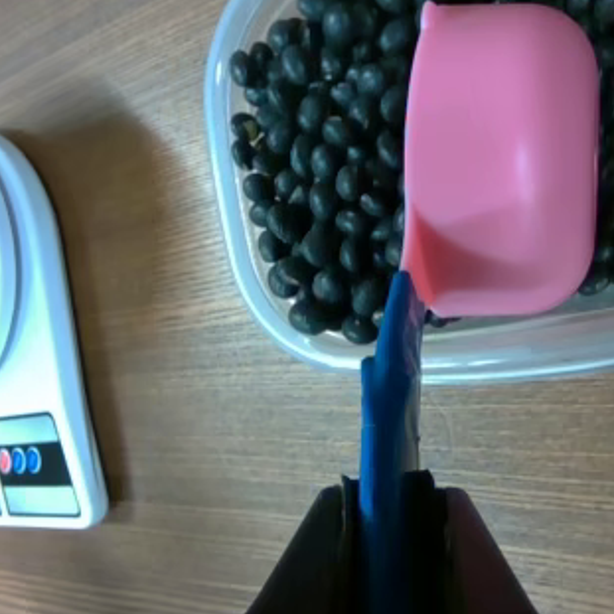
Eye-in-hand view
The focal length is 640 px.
Question: From the viewpoint of someone looking out from the camera, is the white scale located at (x=2, y=427) on their right or left?
Answer: Left

Question: If the white scale located at (x=2, y=427) is the target, which direction of camera turn would correct the aim, right or left?
Answer: Left

